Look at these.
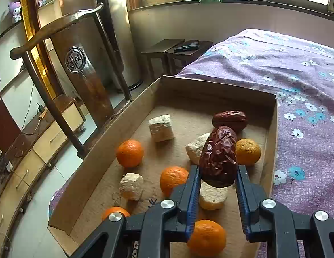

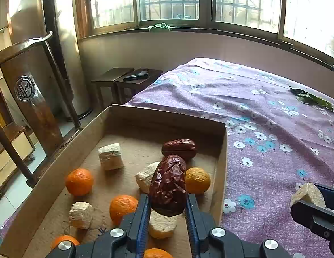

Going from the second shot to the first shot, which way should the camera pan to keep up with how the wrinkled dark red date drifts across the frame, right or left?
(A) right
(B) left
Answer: (A) right
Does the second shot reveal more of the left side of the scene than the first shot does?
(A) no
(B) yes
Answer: (A) no
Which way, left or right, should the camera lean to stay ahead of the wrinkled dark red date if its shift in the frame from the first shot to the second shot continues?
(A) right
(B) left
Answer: (B) left
